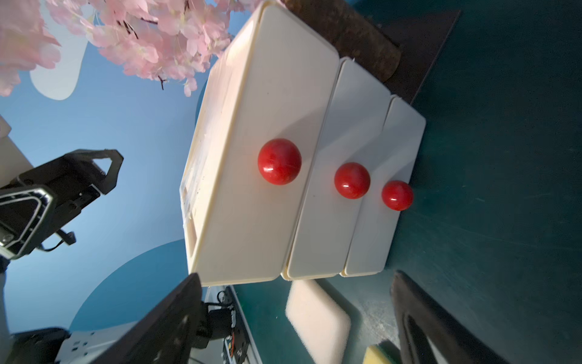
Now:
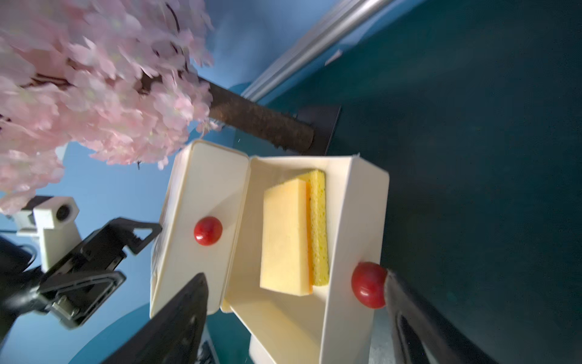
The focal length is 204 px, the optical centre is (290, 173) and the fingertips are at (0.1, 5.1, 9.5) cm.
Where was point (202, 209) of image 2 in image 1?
[271, 125]
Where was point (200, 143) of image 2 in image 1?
[272, 7]
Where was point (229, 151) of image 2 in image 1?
[312, 33]
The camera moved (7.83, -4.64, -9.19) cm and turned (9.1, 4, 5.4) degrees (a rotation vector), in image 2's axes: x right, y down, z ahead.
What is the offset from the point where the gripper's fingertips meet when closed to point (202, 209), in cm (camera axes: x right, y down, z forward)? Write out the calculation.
In image 1: (271, 125)
Lens distortion: small
Without the rotation = (271, 125) rotated by (-9.1, -4, -5.4) degrees = (254, 161)
Shift in x = 254 - 202 = 52 px
Pixels from centre = 254 - 290 = -36 px
Depth = (focal length * move right - pixels from centre * move ahead) / shift = (204 * 7.83 - (-36) * (-9.19)) / 52 = (1597.32 - 330.84) / 52 = 1266.48 / 52 = 24.4 cm
Right of the camera ≈ -10.7 cm
Down from the camera ≈ 4.0 cm
From the fingertips = (right, down, depth) - fingertips = (-10.7, 4.0, 24.4) - (0.1, 5.1, 9.5) = (-10.8, -1.1, 14.9) cm
Would the fingertips close on that exact spot? no
